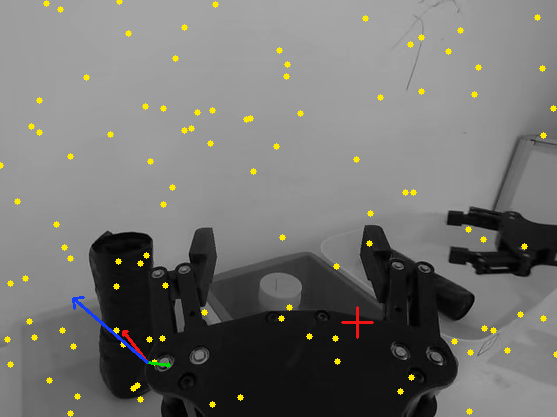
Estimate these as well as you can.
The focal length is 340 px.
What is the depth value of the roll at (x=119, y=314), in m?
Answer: 0.299 m.
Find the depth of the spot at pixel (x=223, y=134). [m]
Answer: 0.421 m.
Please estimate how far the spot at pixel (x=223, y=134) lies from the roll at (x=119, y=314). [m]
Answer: 0.233 m.
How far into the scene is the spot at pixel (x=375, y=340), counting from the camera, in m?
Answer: 0.106 m.
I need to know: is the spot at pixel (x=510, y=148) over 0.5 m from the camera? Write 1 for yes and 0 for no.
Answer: 1
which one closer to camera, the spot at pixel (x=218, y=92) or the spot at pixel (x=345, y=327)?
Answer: The spot at pixel (x=345, y=327).
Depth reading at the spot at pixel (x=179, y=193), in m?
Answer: 0.413 m.
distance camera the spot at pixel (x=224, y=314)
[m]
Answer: 0.390 m.
